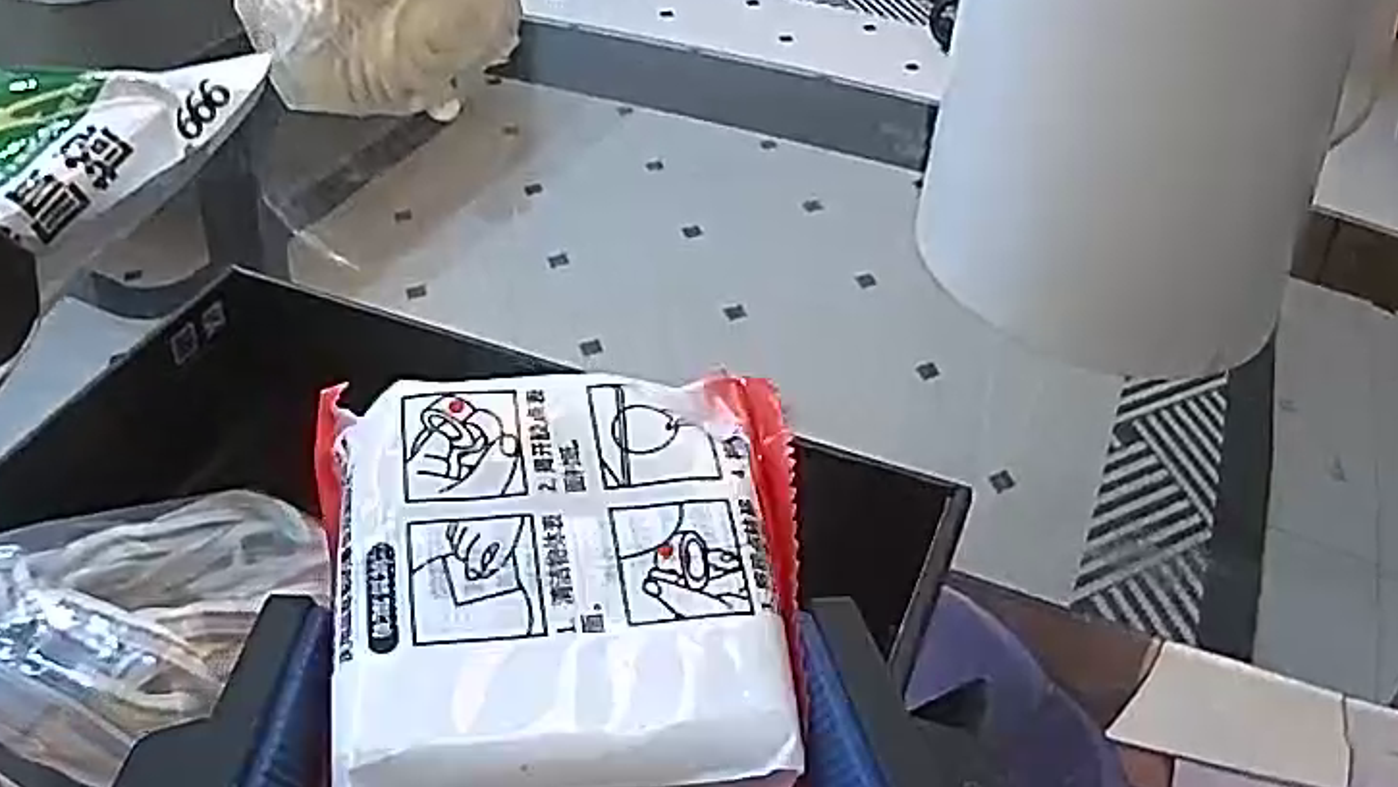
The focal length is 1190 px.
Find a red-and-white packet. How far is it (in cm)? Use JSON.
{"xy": [562, 606], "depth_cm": 10.7}
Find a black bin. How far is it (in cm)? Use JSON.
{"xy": [868, 500], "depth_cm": 22.0}
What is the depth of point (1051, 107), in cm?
34.2
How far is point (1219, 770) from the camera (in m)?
0.237
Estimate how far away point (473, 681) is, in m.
0.102
